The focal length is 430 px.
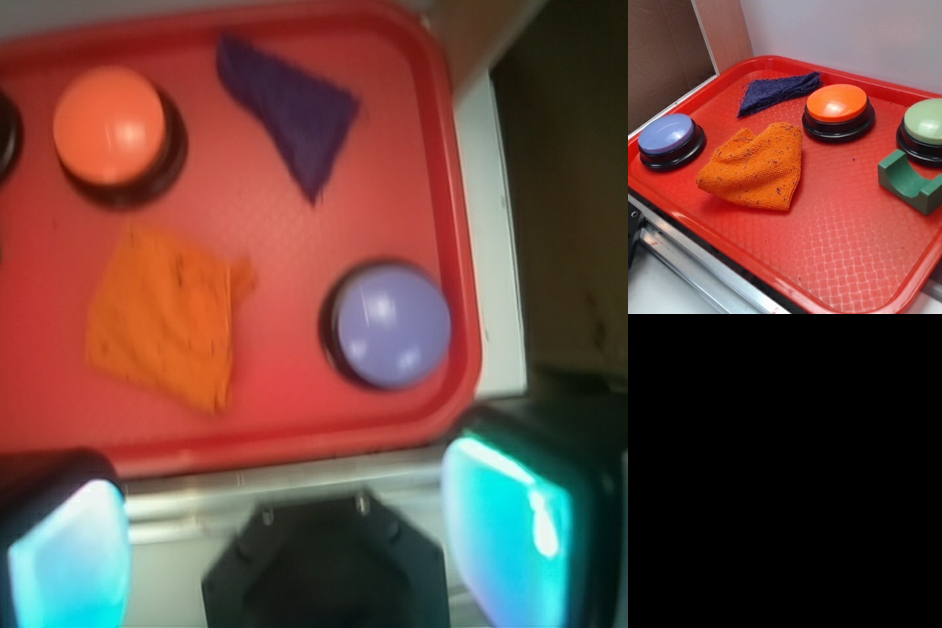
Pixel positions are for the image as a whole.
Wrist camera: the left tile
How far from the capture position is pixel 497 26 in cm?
22.6

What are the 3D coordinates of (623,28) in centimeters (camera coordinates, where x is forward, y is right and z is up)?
(22.9, 17.7, 16.2)

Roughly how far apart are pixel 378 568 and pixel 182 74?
336 mm

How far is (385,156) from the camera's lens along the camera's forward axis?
0.973 feet

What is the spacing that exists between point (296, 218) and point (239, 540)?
208 mm

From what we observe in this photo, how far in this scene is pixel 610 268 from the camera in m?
0.282

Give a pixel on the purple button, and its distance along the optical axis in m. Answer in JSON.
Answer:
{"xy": [389, 324], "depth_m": 0.265}

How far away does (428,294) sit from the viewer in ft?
0.883

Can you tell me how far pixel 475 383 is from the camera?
29.1cm

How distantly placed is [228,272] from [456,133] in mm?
187

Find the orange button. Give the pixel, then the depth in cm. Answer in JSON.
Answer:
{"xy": [109, 126], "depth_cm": 24.4}

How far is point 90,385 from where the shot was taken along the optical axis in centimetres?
26.9

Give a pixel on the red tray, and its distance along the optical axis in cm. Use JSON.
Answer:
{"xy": [283, 432], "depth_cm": 28.2}

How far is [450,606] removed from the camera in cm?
27.5

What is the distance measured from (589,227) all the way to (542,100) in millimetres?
92

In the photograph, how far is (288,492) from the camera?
10.76 inches

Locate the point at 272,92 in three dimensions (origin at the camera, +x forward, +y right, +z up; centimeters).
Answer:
(27.8, -2.6, 14.4)
